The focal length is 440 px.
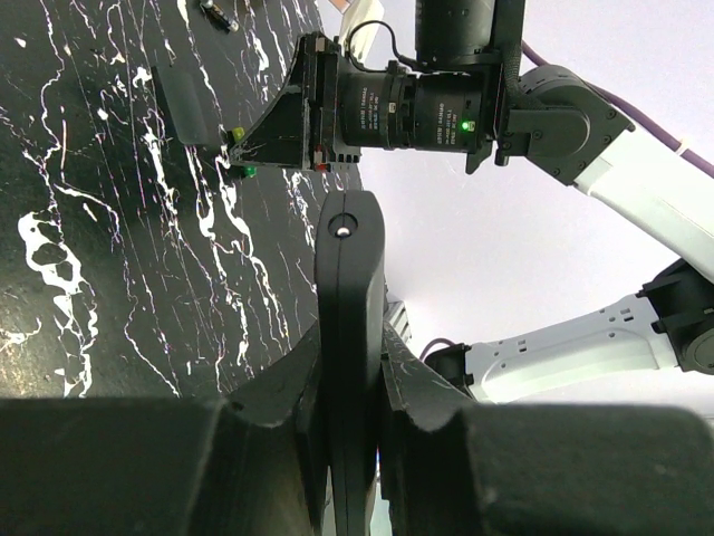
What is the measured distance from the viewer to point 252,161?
366 millimetres

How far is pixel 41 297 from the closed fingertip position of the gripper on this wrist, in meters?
0.16

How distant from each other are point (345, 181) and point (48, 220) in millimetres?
478

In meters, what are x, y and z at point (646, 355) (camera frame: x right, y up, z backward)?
(0.273, -0.079, -0.408)

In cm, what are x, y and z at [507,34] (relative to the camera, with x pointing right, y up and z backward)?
(9.6, 15.4, -27.8)

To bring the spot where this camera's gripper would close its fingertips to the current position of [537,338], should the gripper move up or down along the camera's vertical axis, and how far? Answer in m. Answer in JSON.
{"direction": "down", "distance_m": 0.053}

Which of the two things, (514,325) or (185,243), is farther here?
(514,325)

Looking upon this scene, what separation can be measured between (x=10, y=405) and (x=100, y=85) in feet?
0.95

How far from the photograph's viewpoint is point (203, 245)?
324mm

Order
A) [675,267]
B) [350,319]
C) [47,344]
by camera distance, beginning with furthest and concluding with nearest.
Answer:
[675,267], [47,344], [350,319]

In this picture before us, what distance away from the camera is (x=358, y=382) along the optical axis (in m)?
0.09

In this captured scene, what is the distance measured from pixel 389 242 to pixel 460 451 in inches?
30.89

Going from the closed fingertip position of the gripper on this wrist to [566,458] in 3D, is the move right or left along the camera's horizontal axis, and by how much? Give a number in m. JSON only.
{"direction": "right", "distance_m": 0.017}

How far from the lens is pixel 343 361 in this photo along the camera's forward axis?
8.2 centimetres

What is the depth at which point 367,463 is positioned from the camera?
3.85 inches

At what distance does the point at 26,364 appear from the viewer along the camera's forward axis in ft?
0.64

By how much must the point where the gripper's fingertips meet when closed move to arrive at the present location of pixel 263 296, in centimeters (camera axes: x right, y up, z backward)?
(-8.3, -0.2, -24.0)

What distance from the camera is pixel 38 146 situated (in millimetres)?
218

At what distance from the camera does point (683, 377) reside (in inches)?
29.35

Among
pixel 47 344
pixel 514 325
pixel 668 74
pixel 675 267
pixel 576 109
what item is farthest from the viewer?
pixel 514 325

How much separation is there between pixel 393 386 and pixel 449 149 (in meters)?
0.27

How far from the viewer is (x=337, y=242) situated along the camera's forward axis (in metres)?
0.08

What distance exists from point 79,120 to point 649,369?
1.650ft

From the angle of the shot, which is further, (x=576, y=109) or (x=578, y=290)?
(x=578, y=290)

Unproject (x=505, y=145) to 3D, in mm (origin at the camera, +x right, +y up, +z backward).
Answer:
(103, 89, -304)

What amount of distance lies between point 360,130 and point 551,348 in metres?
0.30
